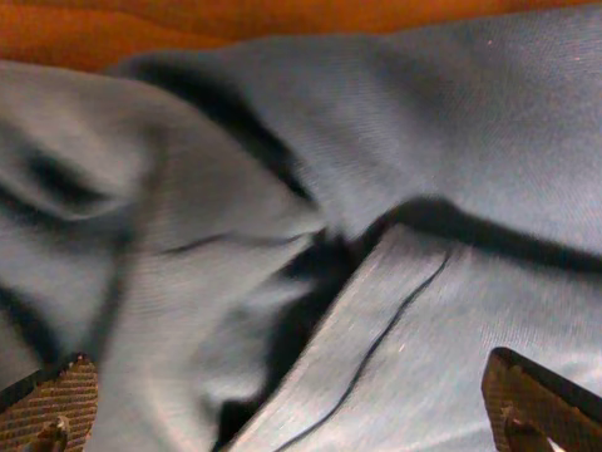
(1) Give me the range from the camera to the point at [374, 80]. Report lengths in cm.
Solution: 13.1
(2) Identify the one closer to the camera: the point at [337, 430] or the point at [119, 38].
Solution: point at [119, 38]
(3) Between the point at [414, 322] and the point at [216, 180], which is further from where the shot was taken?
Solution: point at [414, 322]
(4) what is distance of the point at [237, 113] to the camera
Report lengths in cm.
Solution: 13.1
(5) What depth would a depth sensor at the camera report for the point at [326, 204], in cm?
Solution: 14.7
